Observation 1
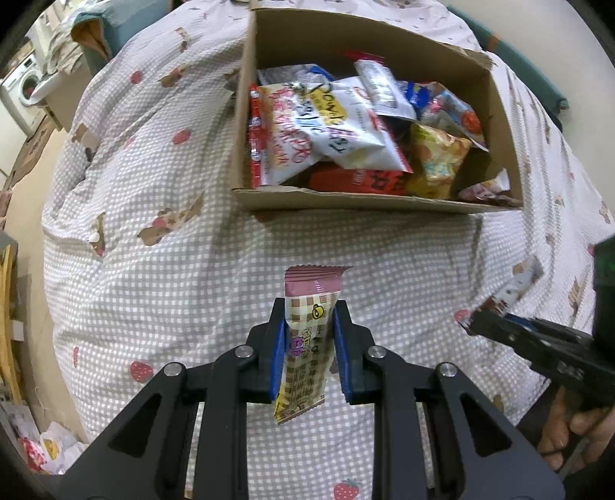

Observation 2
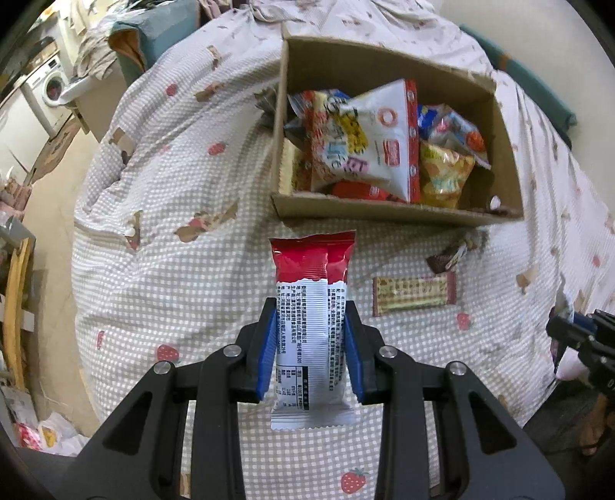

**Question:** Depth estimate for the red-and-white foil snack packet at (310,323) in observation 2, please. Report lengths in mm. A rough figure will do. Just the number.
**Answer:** 104

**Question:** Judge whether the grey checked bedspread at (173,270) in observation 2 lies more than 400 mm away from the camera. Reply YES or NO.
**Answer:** NO

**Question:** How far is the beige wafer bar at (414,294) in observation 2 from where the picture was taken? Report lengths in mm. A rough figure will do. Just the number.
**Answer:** 209

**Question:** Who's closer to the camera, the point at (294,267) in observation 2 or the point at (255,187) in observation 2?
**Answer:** point at (294,267) in observation 2

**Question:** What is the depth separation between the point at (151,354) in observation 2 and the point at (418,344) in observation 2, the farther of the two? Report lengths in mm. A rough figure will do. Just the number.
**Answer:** 36

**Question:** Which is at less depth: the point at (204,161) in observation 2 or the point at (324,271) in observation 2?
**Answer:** point at (324,271) in observation 2

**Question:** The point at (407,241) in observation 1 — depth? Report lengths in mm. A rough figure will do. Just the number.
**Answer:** 220

